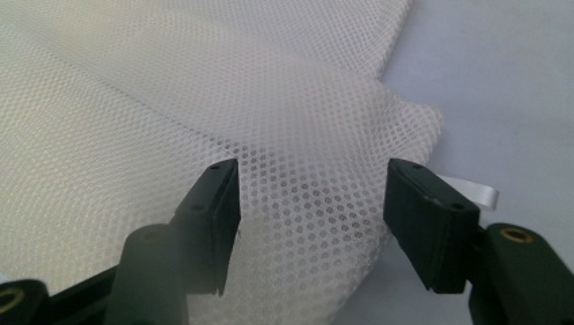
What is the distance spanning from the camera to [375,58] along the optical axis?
18.4 centimetres

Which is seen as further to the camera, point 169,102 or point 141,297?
point 169,102

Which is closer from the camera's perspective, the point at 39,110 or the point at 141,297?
the point at 141,297

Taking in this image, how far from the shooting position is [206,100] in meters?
0.174

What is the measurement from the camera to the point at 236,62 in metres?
0.187

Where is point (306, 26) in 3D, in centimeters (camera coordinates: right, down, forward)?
(1.4, -9.5, 20.5)

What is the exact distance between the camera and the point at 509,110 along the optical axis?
0.163 m

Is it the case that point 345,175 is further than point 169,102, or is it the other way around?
point 169,102

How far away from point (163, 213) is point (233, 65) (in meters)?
0.105

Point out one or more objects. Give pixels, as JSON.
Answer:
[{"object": "small white tag", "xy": [474, 195]}, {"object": "mesh", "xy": [312, 203]}]

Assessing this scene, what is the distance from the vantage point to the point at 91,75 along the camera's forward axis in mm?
194

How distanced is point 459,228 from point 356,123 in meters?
0.088

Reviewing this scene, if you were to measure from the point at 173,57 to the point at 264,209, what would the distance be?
13.4cm

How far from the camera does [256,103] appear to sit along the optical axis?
0.553 feet

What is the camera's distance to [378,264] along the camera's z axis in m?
0.118

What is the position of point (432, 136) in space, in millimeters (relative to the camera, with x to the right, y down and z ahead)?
(70, -12, 140)

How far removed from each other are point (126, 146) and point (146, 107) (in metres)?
0.029

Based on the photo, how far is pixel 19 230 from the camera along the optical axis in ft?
0.433
